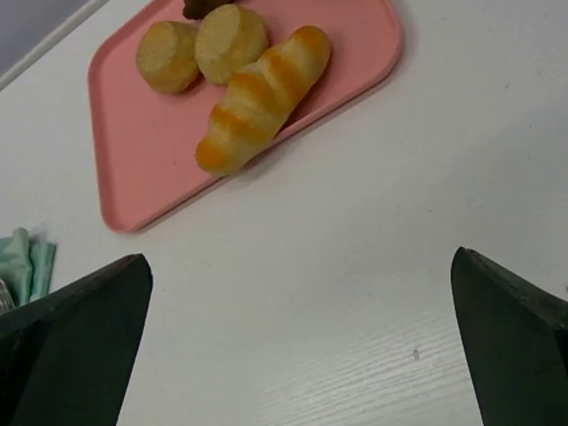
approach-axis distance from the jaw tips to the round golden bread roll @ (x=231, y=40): 10.4 inches
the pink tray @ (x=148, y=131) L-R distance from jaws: left by 5.9 inches
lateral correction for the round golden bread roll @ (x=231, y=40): left
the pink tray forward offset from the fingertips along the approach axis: 10.7 inches
